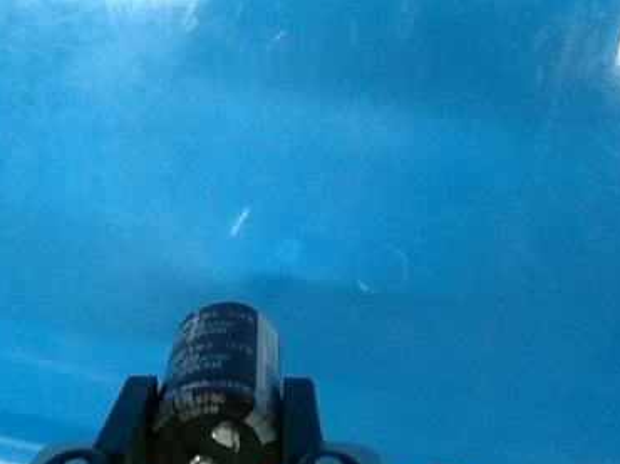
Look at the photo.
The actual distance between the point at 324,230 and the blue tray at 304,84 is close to four centimetres.
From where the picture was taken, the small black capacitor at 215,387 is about fourteen centimetres away.
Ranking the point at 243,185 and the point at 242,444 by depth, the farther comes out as the point at 243,185.
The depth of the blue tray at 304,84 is eighteen centimetres.
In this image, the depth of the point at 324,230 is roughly twenty centimetres.
